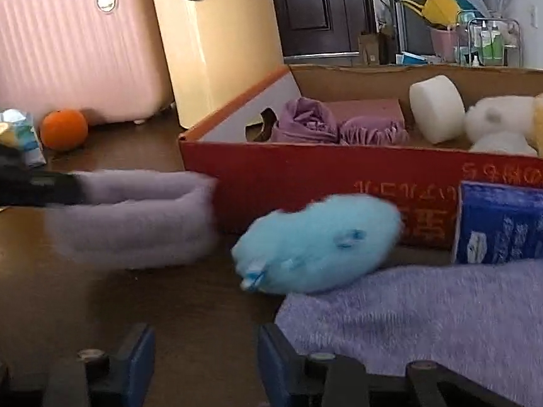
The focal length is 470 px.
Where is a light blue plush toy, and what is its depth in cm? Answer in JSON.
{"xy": [319, 248], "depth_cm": 20.6}
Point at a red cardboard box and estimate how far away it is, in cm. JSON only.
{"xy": [262, 177], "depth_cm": 28.8}
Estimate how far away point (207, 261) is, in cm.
30.4
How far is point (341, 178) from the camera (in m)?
0.262
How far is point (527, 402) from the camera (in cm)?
13.6
